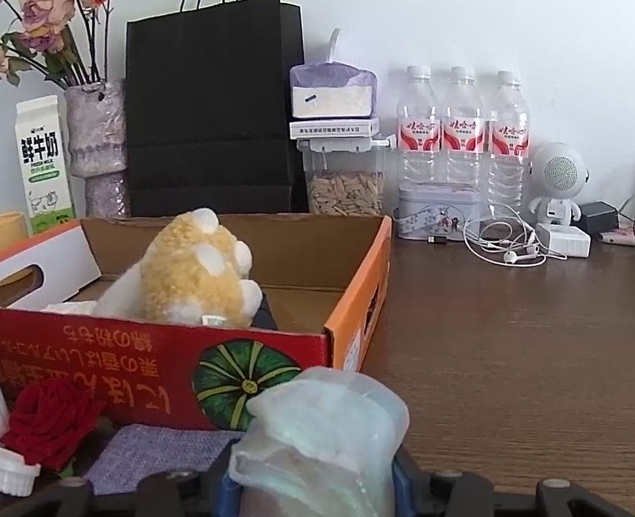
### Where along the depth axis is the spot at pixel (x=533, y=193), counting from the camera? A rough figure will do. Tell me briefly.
Close to 661 mm.

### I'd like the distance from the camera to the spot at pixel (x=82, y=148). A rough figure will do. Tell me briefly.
Around 693 mm.

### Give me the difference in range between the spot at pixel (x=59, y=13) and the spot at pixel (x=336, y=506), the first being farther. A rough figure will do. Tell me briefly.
Estimated 467 mm.

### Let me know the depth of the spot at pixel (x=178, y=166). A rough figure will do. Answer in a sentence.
Its depth is about 684 mm.

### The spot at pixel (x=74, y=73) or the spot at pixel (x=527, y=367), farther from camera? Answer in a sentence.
The farther one is the spot at pixel (x=74, y=73).

